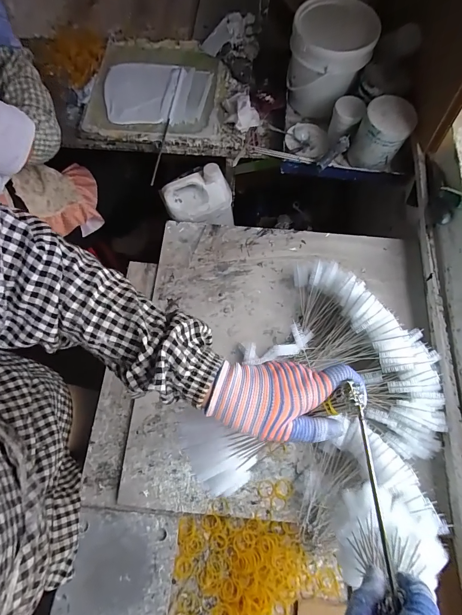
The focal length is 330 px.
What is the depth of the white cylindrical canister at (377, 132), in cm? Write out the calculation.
Opposite edges: (399, 96), (367, 169)
True size ≈ 18.2 cm
Size in pixels = √((399 - 367)² + (169 - 96)²) = 80 px
Distance from the camera = focal length · true size / size in pixels = 330 · 18.2 / 80 = 75.1 cm
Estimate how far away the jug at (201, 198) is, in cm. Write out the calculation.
Opposite edges: (160, 194), (232, 195)
True size ≈ 21.5 cm
Size in pixels = √((232 - 160)² + (195 - 194)²) = 72 px
Distance from the camera = focal length · true size / size in pixels = 330 · 21.5 / 72 = 98.5 cm
